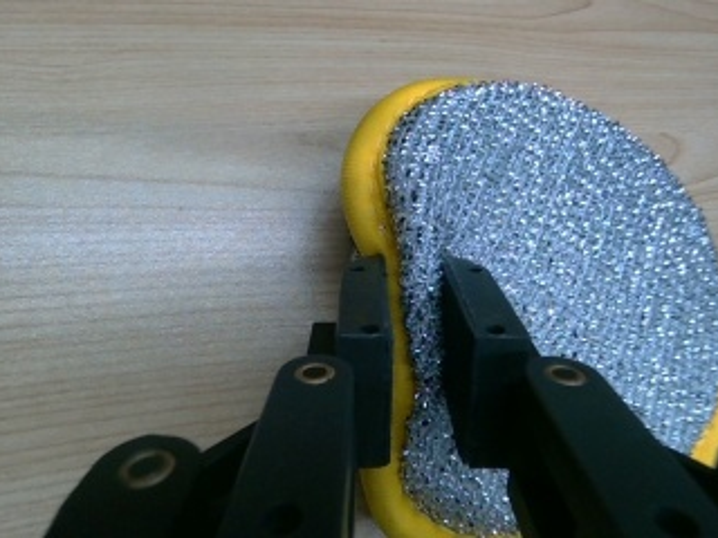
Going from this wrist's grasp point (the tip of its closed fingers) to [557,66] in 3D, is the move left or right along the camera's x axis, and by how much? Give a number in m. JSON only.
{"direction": "right", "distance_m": 0.060}

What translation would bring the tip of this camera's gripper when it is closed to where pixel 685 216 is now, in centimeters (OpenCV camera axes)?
(6.8, -2.0, 0.2)

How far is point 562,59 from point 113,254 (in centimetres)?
16.1

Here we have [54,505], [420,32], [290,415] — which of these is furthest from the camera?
[420,32]

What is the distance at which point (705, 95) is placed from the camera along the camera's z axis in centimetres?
19.0

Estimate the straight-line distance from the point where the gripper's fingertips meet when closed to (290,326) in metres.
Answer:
0.030

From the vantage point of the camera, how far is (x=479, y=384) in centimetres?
7.5

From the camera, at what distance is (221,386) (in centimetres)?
11.4

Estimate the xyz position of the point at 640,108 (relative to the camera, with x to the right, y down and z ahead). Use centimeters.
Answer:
(10.4, -5.9, 17.8)

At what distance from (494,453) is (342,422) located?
3.2 centimetres

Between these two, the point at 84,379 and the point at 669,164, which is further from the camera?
the point at 669,164

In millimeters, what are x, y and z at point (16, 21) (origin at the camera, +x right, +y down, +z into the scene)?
(-88, -64, 125)

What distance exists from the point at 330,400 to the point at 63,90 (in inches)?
4.39

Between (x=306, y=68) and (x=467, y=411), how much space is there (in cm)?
11.1

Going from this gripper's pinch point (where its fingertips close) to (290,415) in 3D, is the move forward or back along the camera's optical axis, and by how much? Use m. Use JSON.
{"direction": "back", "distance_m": 0.052}

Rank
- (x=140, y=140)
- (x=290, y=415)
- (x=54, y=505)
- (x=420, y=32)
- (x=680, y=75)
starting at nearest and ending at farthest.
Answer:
(x=290, y=415), (x=54, y=505), (x=140, y=140), (x=420, y=32), (x=680, y=75)

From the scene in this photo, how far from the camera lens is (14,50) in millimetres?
123

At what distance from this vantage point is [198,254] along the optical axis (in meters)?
0.121

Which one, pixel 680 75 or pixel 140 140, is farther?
pixel 680 75

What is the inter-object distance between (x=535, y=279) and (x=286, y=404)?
0.202ft

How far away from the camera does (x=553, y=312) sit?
0.100 meters

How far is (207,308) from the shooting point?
0.118 m

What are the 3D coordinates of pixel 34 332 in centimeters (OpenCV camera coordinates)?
(-7.1, 1.4, 10.7)

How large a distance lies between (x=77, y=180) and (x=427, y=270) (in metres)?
0.088

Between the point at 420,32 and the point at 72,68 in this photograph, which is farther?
the point at 420,32

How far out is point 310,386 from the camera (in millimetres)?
67

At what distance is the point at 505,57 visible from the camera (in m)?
0.168
